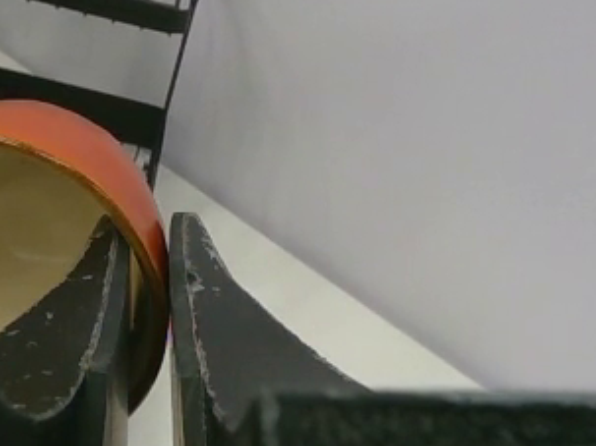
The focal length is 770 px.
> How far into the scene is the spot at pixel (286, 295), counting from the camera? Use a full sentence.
The estimated depth of the spot at pixel (286, 295) from the camera is 684 millimeters.
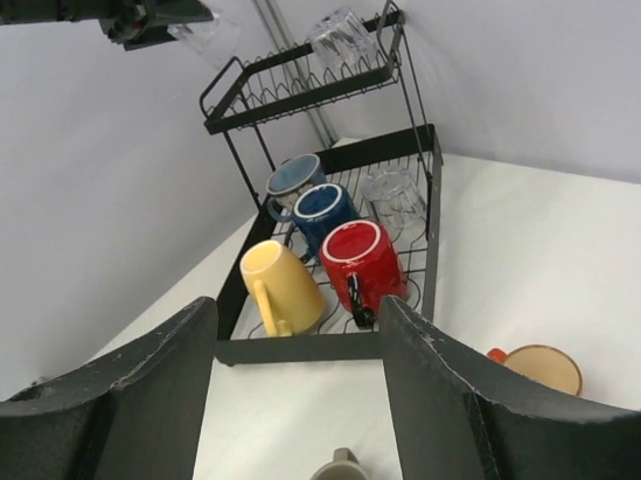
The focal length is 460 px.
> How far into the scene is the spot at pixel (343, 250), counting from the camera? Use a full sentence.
The estimated depth of the spot at pixel (343, 250) from the camera is 523 millimeters.
